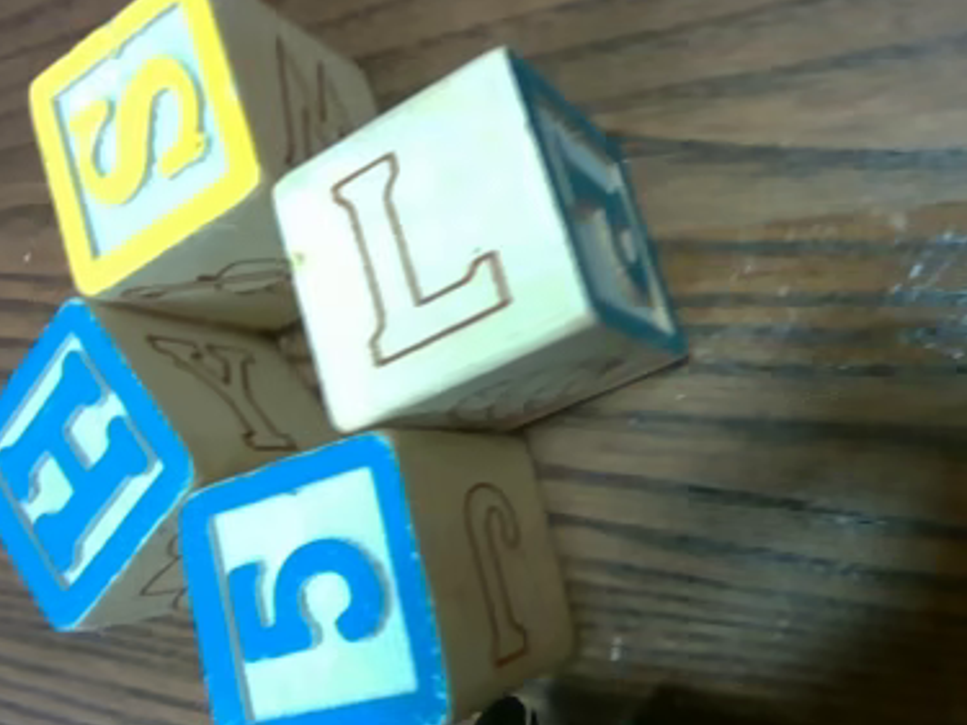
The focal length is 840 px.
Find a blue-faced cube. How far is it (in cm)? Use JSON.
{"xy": [375, 568], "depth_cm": 8.3}
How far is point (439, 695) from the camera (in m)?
0.079
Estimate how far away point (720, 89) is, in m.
0.103
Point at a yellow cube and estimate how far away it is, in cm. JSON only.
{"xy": [202, 94], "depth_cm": 9.3}
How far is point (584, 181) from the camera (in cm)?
8.8
